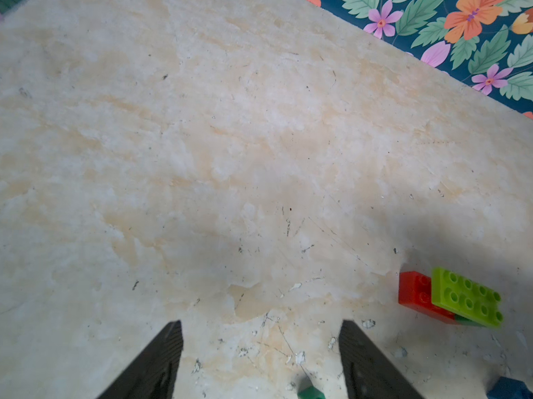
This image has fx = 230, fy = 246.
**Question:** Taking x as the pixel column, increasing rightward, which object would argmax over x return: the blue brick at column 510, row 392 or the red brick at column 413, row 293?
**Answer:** the blue brick

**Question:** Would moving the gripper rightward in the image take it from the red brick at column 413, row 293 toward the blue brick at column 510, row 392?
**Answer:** yes

